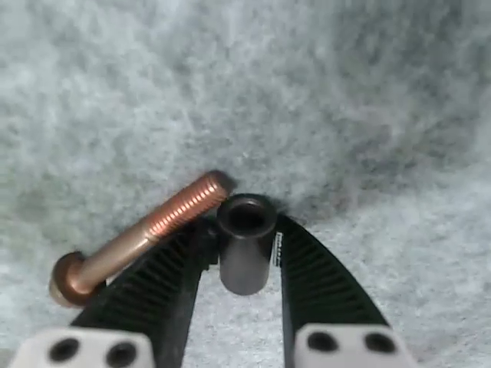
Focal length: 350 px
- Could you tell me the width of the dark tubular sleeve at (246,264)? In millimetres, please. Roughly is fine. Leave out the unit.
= 15
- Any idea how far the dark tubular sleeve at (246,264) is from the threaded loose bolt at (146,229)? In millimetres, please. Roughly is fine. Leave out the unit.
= 34
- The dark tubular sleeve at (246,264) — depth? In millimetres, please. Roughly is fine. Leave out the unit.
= 105
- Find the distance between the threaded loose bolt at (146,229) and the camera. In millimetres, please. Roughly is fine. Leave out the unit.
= 110
